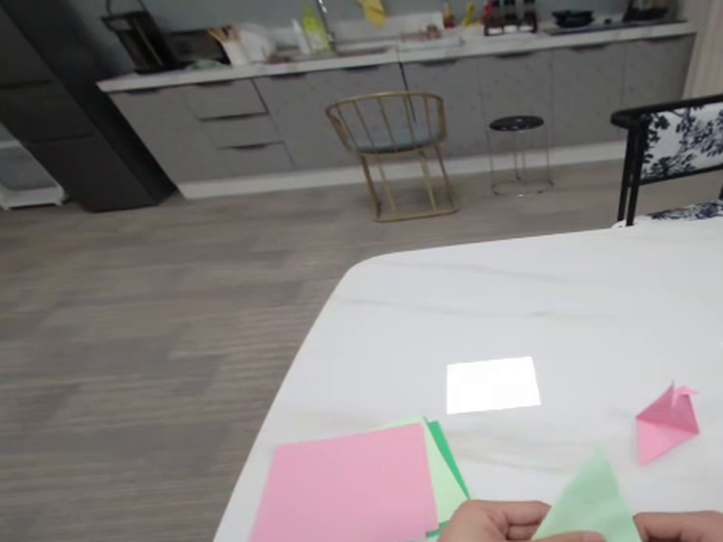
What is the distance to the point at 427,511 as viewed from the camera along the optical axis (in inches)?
14.10

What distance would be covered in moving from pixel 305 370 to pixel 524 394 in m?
0.258

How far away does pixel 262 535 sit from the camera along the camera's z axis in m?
0.387

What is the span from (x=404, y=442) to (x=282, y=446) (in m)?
0.122

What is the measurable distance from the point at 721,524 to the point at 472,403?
28.7 cm

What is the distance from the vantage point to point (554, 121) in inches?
125.27

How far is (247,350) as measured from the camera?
6.217 ft

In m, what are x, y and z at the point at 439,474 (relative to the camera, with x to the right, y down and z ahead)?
(0.059, 0.232, 0.392)

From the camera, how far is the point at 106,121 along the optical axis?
3712mm

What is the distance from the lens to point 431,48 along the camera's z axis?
326.2 cm

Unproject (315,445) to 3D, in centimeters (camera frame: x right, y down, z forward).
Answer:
(-5.0, 22.2, 47.4)

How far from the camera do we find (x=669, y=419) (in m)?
0.362

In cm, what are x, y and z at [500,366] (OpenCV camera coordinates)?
(14.7, 13.4, 51.9)

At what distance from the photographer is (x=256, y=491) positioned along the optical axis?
436 millimetres

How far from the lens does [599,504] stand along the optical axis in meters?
0.240
